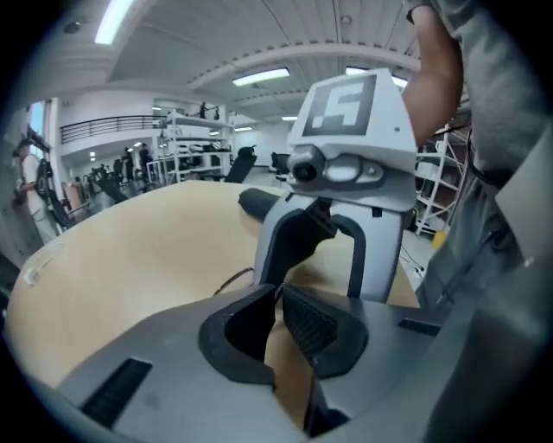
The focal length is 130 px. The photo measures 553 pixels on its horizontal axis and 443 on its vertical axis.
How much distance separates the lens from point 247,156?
1497mm

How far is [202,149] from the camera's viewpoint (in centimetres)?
276.9

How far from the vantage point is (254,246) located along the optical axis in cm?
22.3

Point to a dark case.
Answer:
(259, 200)

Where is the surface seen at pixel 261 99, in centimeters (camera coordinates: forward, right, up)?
(322.3, -57.8, 383.1)

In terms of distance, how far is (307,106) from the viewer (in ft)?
0.344

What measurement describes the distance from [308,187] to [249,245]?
153 mm

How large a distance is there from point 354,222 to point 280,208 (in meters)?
0.073

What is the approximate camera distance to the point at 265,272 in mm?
129

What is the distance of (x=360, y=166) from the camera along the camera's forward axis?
97mm

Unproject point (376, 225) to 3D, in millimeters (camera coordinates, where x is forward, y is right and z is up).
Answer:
(94, 79, -4)

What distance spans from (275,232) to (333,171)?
0.079 meters

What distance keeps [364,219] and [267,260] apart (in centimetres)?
9.8

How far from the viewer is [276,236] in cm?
13.2

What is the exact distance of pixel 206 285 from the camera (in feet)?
0.467
